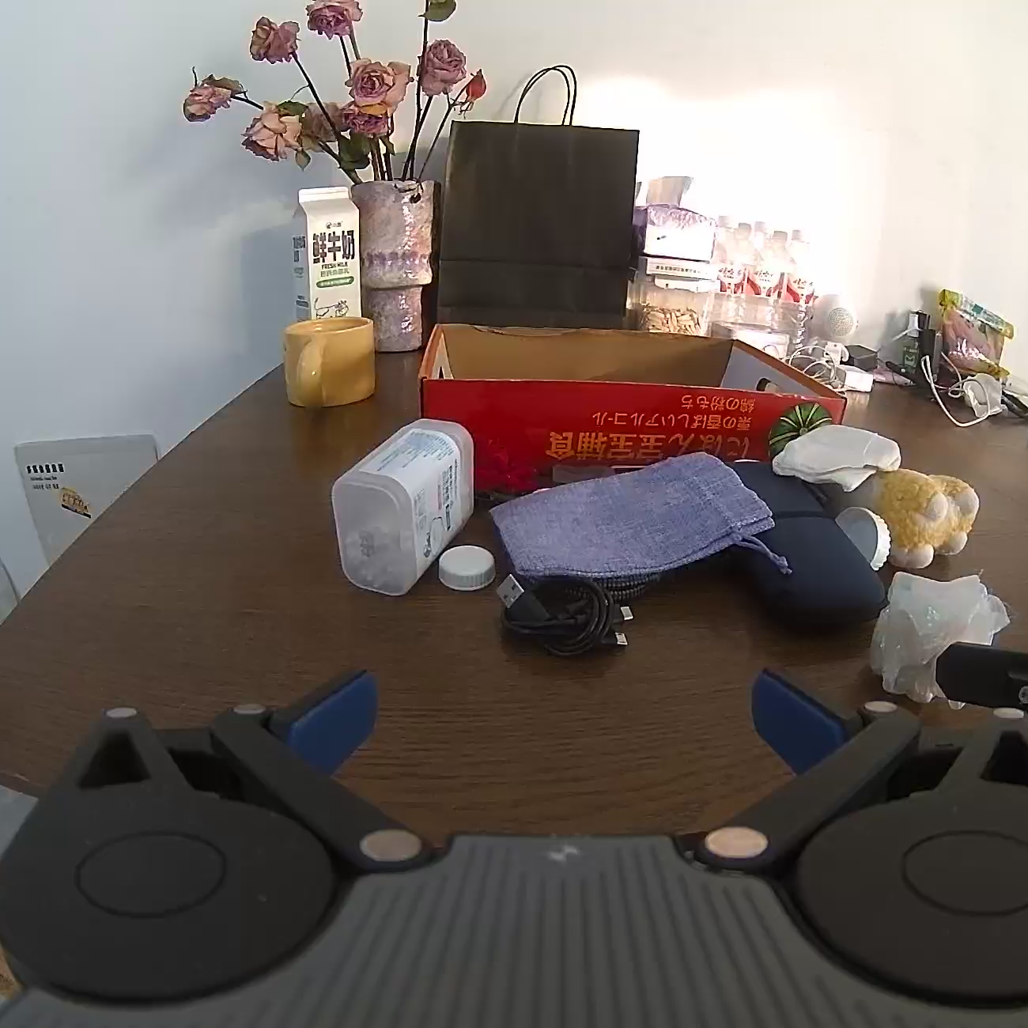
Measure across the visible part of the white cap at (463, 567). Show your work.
Actual size: about 2.9 cm
Edges: (438, 567), (494, 567)
Size in the image = 494 - 438 = 56 px
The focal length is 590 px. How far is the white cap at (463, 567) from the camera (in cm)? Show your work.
Distance from the camera = focal length * actual size / size in the image = 590 * 2.9 / 56 = 30.6 cm
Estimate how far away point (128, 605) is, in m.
0.253
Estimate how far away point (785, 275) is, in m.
0.816
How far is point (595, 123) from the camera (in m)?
0.723
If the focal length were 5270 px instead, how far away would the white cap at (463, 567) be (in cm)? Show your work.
Distance from the camera = focal length * actual size / size in the image = 5270 * 2.9 / 56 = 272.9 cm
